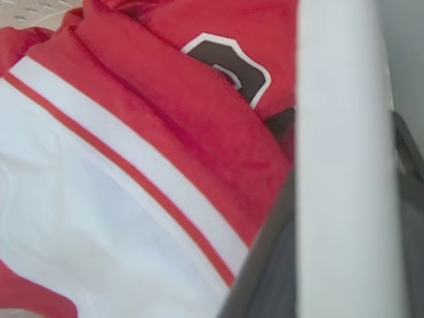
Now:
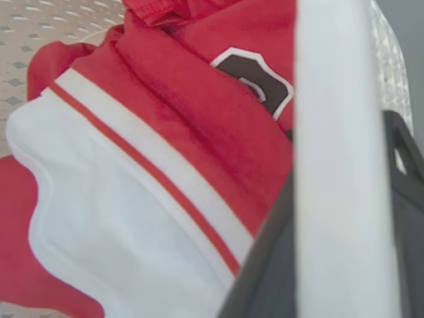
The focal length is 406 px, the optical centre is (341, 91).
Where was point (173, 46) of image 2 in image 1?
moved
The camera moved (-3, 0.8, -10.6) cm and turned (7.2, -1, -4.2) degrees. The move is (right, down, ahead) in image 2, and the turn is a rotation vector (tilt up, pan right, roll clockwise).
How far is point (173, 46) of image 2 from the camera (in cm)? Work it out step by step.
Same point in image 1: it moved, so can't triangulate
Depth ≈ 18.4 cm
